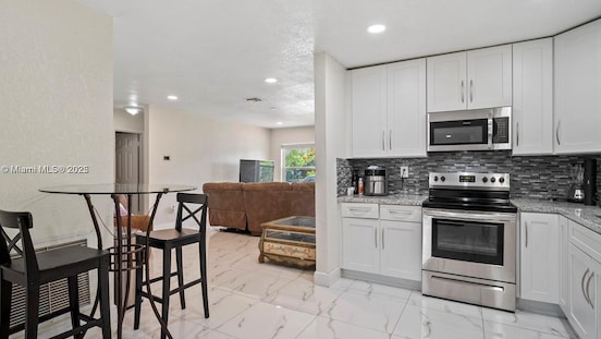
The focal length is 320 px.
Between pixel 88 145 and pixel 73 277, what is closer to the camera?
pixel 73 277

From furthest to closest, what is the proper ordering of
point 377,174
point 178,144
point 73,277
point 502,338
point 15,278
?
point 178,144 > point 377,174 > point 502,338 > point 73,277 > point 15,278

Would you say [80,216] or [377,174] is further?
[377,174]

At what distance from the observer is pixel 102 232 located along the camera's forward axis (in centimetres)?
242

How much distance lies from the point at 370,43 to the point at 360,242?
76.5 inches

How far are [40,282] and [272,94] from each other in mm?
4005

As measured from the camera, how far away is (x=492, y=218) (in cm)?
267

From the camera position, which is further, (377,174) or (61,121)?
(377,174)

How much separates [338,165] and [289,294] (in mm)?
1412

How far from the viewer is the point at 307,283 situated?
3.26 metres

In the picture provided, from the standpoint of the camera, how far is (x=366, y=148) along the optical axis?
3.55 metres

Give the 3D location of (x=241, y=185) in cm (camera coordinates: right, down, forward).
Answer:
(-101, 28, 541)

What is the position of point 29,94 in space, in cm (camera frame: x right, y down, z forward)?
(-173, -48, 203)

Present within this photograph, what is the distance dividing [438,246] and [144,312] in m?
2.58

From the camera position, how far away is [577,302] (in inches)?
82.0

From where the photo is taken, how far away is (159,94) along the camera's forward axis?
16.7 ft

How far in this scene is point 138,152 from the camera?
6.41 meters

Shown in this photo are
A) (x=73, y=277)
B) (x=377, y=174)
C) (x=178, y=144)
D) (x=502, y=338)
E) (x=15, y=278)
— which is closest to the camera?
(x=15, y=278)

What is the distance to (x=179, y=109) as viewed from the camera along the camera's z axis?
6.44 m

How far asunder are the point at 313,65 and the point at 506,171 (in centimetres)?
230

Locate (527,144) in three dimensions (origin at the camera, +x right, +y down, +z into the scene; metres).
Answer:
(2.03, -0.22, 2.88)

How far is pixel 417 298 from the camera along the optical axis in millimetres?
2920

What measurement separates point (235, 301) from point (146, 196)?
4241 millimetres
